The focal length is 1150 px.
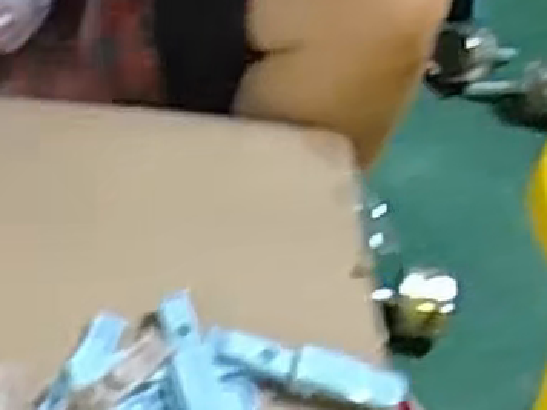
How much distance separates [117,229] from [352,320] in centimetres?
14.9

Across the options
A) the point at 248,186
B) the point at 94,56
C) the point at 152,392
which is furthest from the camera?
the point at 94,56

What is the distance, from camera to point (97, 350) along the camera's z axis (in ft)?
1.961

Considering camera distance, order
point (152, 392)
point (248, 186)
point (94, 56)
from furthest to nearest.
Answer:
1. point (94, 56)
2. point (248, 186)
3. point (152, 392)

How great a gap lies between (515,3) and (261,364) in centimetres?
133.9

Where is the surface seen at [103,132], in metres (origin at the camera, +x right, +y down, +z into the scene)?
(-0.109, -0.046, 0.742)

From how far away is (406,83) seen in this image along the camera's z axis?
0.790 m

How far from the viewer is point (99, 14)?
2.938 ft

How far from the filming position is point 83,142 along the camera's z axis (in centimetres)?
73.5

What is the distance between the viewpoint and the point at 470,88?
1.349 m

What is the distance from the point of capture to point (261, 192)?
0.713 metres

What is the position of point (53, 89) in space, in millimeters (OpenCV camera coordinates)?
(-178, -93, 923)

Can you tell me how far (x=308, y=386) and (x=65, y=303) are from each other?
161 millimetres

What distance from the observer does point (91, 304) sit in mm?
681

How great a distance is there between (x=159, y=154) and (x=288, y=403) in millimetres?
201

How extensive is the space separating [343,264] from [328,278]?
1.2 cm

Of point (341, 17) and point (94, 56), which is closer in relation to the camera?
point (341, 17)

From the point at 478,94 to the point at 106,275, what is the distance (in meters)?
0.745

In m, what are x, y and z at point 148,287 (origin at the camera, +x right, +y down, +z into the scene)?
(-0.074, 0.049, 0.688)

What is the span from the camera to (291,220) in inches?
27.63

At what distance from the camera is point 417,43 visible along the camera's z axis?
2.515 ft

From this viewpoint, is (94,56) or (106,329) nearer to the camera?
(106,329)
